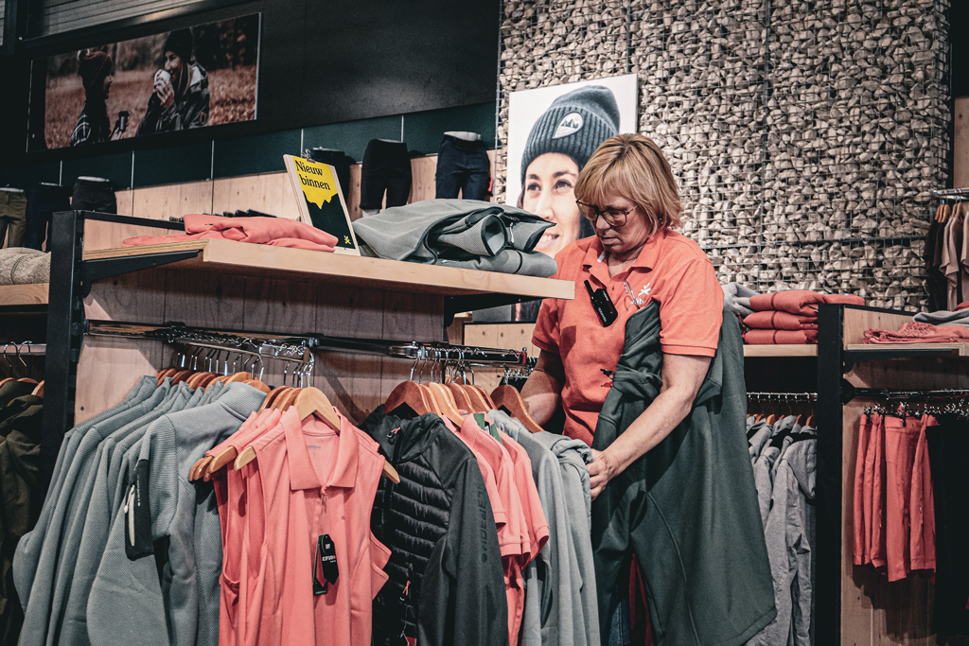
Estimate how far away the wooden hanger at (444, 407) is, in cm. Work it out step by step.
Edges: (435, 382), (459, 427)
True size ≈ 13.3 cm
Size in the image = √((459 − 435)² + (427 − 382)²) = 51 px
Focal length ≈ 840 px
Distance from the camera = focal length × true size ÷ size in the image = 840 × 13.3 ÷ 51 = 219.1 cm
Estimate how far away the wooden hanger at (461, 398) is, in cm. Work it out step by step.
Edges: (453, 383), (468, 412)
True size ≈ 9.0 cm
Size in the image = √((468 − 453)² + (412 − 383)²) = 33 px
Distance from the camera = focal length × true size ÷ size in the image = 840 × 9.0 ÷ 33 = 229.1 cm
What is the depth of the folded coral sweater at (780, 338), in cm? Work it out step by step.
Edges: (743, 336), (816, 336)
True size ≈ 38.3 cm
Size in the image = 816 − 743 = 73 px
Distance from the camera = focal length × true size ÷ size in the image = 840 × 38.3 ÷ 73 = 440.7 cm
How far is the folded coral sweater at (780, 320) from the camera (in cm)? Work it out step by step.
Edges: (743, 319), (816, 322)
True size ≈ 38.3 cm
Size in the image = √((816 − 743)² + (322 − 319)²) = 73 px
Distance from the camera = focal length × true size ÷ size in the image = 840 × 38.3 ÷ 73 = 440.7 cm
